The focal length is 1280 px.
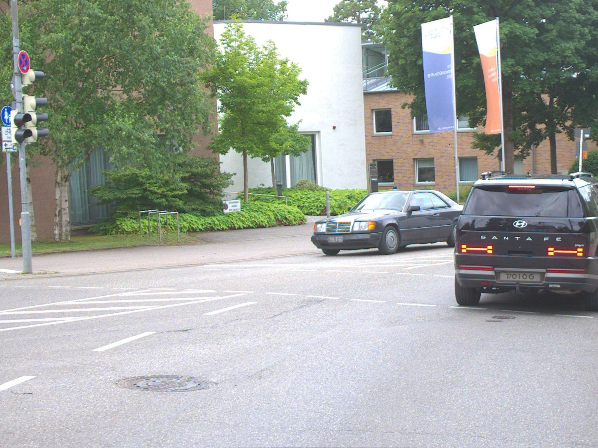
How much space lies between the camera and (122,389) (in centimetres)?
1021

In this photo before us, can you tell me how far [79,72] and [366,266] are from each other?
909 cm

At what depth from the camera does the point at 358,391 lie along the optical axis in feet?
33.3

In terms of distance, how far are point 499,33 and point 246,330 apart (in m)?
34.1

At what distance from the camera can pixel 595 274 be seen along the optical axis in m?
15.0

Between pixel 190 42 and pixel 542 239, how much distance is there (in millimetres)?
16619

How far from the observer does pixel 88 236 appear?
34.8 m

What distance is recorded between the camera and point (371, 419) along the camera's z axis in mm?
9044

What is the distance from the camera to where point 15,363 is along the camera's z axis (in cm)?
1158

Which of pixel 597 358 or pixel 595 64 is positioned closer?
pixel 597 358

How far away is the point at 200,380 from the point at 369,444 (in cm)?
296

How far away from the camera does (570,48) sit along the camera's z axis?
49.4 meters

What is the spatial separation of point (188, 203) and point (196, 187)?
2.36 ft

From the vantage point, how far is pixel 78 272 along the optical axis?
2347 centimetres

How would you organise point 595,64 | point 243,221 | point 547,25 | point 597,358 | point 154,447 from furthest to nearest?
point 547,25, point 595,64, point 243,221, point 597,358, point 154,447

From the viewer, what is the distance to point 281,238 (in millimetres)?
34229

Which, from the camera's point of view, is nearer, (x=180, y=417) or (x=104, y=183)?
(x=180, y=417)

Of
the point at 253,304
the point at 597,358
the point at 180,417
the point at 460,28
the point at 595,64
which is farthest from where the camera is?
the point at 595,64

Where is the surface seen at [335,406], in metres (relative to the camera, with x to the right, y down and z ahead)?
(0.27, 1.34, 9.48)

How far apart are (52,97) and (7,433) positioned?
69.6 ft

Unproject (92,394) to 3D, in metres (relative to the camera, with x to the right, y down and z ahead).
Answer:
(-1.59, 1.31, 9.90)

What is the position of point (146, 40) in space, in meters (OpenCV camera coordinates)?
(-3.75, -4.48, 31.51)

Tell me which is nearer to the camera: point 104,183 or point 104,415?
point 104,415
